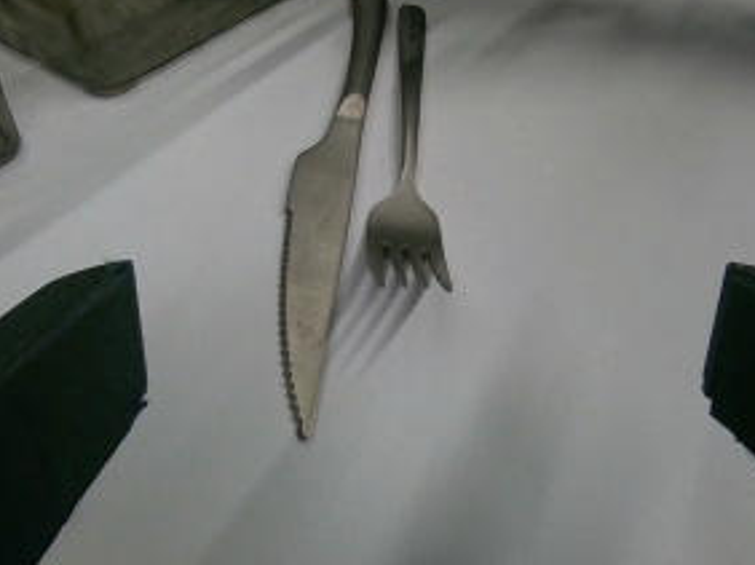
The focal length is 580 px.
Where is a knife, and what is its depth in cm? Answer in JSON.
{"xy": [319, 202], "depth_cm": 18.4}
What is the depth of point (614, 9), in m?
0.311
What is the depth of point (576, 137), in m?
0.230
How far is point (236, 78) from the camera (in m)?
0.226
